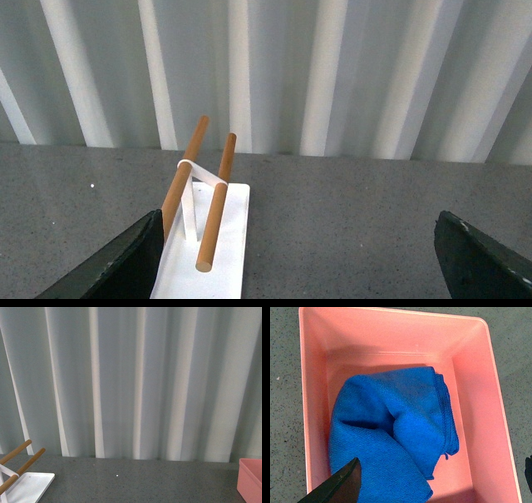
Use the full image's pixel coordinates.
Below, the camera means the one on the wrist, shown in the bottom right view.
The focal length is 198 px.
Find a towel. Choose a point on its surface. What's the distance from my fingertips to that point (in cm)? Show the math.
Where the fingertips would meet: pixel (438, 462), depth ≈ 10.0 cm
Towel: pixel (390, 445), depth ≈ 26.1 cm
Forward = object depth - fingertip depth = 26.1 - 10.0 = 16.1 cm
Right of the fingertips ≈ -5.0 cm
Down from the fingertips ≈ 1.4 cm
Straight-line distance = √(forward² + right² + down²) = √(16.1² + (-5.0)² + 1.4²) = 16.9 cm
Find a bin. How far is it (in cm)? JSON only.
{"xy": [482, 410], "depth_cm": 31.7}
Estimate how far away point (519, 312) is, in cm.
50.7
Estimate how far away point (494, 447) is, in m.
0.294
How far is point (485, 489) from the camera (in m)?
0.318
